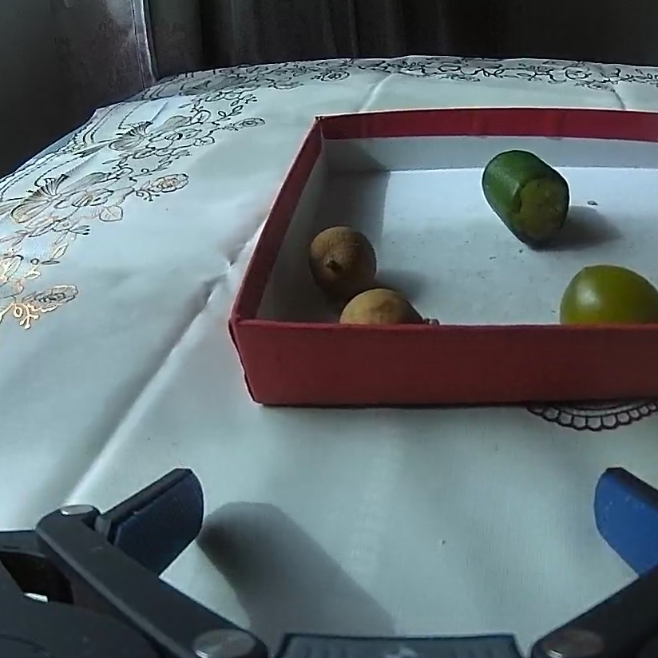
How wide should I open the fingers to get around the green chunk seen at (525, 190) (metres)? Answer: Best guess: 0.042 m.
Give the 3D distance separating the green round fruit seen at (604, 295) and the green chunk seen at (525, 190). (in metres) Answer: Somewhere around 0.080 m.
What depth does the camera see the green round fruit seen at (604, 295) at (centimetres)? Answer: About 17.2 cm.
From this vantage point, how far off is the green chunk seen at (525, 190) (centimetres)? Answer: That's 23.6 cm.
